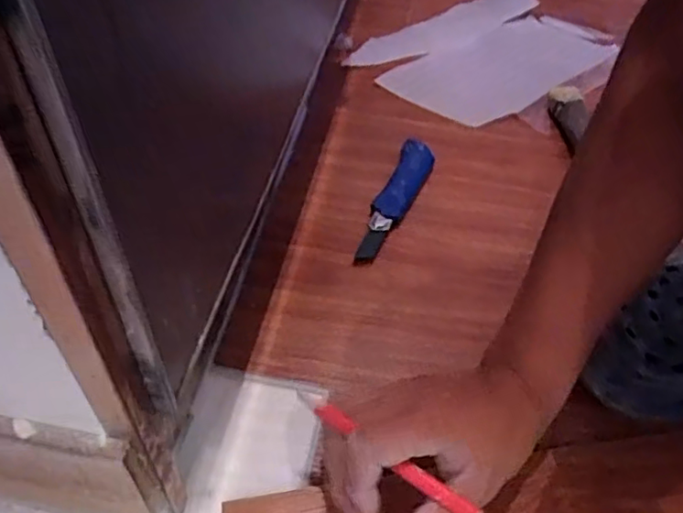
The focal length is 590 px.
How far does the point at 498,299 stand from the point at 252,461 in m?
0.25

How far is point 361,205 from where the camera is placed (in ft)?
1.93

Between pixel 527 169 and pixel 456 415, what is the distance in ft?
1.22

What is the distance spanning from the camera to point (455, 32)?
808 mm

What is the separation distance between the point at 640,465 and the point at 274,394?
0.27 metres

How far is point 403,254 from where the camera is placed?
1.796 feet

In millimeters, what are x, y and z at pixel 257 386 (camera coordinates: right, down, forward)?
(-65, 100, 455)

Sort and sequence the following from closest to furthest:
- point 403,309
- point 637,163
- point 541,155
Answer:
1. point 637,163
2. point 403,309
3. point 541,155

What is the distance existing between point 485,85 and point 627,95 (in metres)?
0.40

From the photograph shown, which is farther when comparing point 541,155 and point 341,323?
point 541,155

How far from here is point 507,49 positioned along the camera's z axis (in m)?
0.79

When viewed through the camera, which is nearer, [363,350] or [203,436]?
[203,436]

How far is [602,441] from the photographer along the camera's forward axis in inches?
17.18

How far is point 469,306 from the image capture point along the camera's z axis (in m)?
0.51

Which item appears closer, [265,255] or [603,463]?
[603,463]

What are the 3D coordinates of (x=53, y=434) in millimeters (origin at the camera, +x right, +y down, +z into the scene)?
(-142, 88, 291)

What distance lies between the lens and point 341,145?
2.103 feet

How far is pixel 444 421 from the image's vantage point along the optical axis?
34.7cm

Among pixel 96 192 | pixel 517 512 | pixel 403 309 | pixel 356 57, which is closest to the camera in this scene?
pixel 96 192

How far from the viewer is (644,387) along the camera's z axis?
0.43 m

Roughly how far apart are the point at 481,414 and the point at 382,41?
58.0 cm

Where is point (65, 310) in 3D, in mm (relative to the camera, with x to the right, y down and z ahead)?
(-99, 19, 212)

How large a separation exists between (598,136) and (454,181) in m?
0.24
